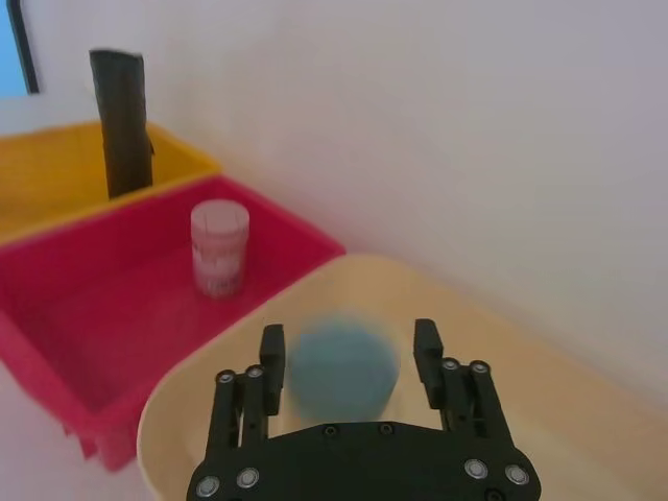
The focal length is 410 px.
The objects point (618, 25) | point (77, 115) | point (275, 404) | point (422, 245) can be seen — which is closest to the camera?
point (275, 404)

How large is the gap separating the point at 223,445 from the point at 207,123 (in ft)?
1.525

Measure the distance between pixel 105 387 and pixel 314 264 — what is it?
0.631 ft

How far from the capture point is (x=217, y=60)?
459 mm

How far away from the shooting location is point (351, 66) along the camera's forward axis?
359 millimetres

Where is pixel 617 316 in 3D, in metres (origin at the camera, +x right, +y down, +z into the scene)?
(0.200, 0.047, 0.289)

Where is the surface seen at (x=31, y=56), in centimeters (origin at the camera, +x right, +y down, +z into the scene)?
(-59.8, -38.1, 79.9)

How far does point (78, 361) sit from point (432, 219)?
0.306 m

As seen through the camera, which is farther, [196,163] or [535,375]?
[196,163]

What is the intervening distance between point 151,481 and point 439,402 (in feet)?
0.446

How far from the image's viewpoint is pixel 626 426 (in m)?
0.283

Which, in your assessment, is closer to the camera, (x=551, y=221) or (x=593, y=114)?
(x=593, y=114)

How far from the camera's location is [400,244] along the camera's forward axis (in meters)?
0.395

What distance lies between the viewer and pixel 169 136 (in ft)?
1.609

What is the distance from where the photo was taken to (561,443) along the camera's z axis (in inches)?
12.07

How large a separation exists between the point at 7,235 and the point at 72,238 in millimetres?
41

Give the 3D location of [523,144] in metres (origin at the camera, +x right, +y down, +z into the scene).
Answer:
(0.132, -0.075, 0.287)

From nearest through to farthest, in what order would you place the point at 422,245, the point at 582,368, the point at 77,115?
the point at 582,368 < the point at 422,245 < the point at 77,115

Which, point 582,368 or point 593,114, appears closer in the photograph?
point 593,114

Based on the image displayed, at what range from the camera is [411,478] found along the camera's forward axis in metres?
0.100

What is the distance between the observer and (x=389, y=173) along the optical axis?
1.231 feet

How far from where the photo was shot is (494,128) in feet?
0.974

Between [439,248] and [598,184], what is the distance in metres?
0.137
